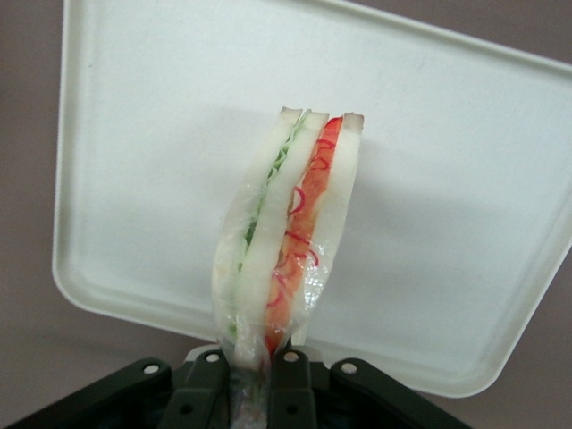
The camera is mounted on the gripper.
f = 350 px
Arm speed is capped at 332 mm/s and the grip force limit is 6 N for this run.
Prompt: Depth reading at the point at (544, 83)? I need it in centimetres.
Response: 22.8 cm.

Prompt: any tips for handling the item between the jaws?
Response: Grip the sandwich lightly so the soft bread and filling don't get squashed.

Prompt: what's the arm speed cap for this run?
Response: The arm speed cap is 332 mm/s.

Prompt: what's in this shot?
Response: A gripper has a sandwich in clear wrap between its fingers, above a pale shallow tray on a brownish-grey surface.

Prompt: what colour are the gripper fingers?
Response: They're black.

